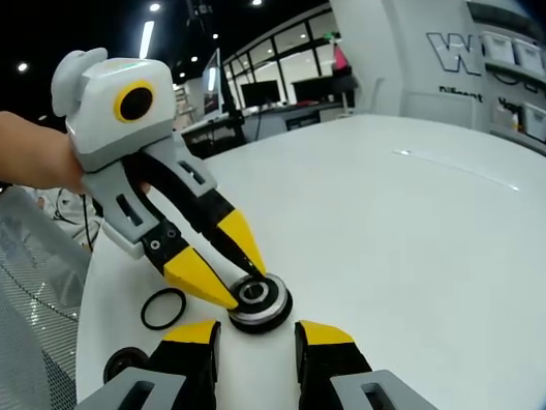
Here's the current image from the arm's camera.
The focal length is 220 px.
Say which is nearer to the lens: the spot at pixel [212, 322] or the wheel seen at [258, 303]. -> spot at pixel [212, 322]
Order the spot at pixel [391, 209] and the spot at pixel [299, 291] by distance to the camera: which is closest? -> spot at pixel [299, 291]
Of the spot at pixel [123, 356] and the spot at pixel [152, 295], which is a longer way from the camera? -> spot at pixel [152, 295]
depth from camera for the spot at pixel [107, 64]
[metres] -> 0.084
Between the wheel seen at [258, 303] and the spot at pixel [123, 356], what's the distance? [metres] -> 0.098
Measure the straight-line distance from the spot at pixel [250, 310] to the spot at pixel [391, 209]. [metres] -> 0.186
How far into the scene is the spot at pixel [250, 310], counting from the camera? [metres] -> 0.121
